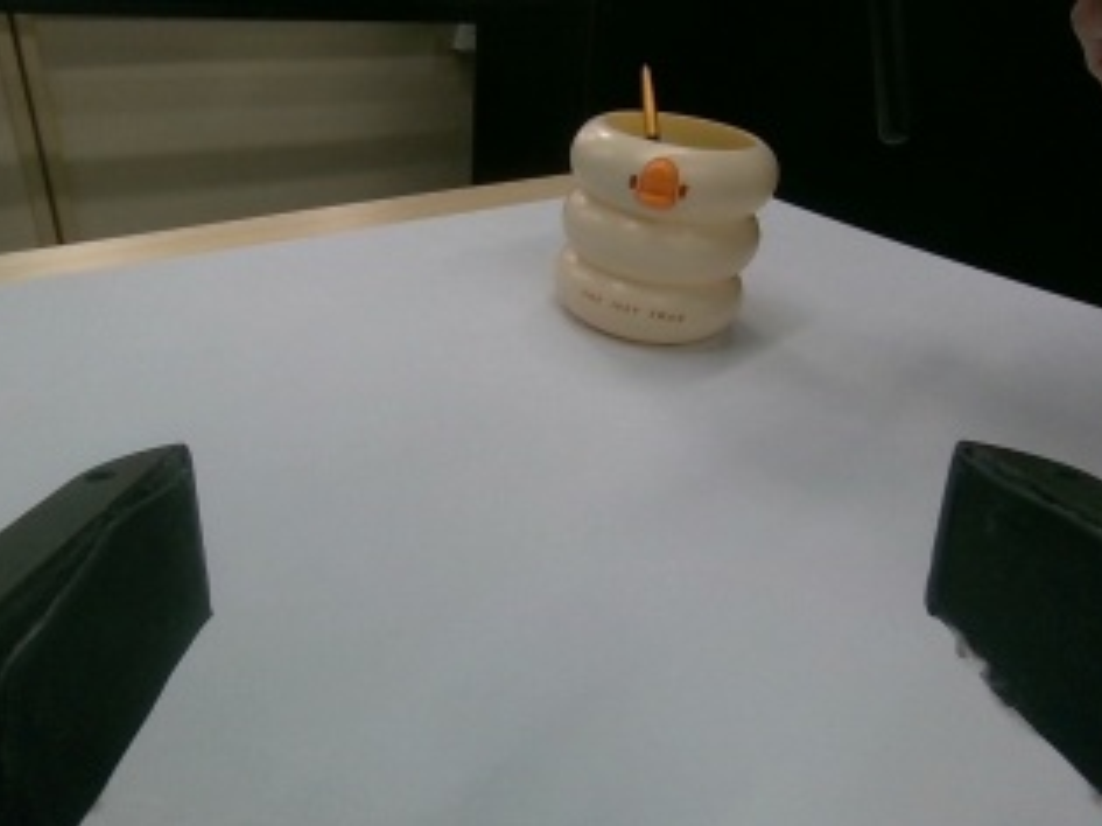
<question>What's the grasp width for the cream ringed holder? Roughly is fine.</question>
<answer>~0.09 meters</answer>
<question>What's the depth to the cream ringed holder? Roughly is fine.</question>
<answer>~0.36 meters</answer>
